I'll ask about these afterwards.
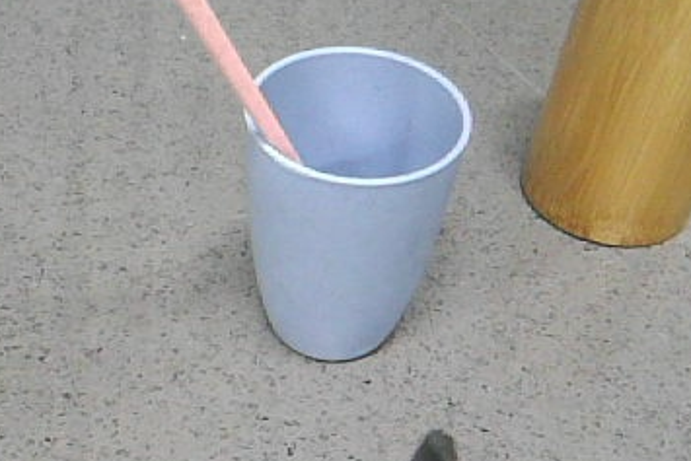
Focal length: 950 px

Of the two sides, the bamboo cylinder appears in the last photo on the right.
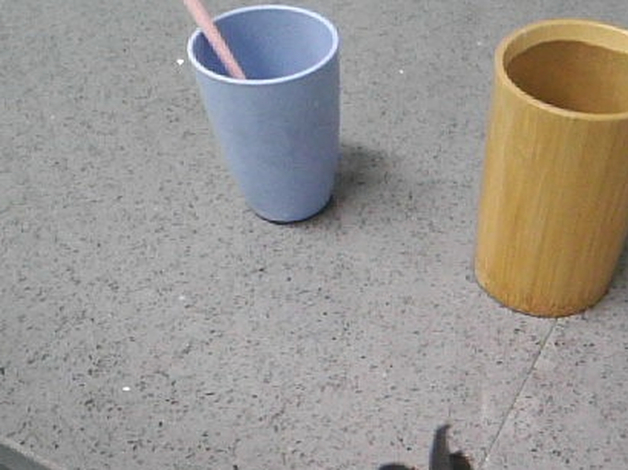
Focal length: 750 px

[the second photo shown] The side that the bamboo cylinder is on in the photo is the right.
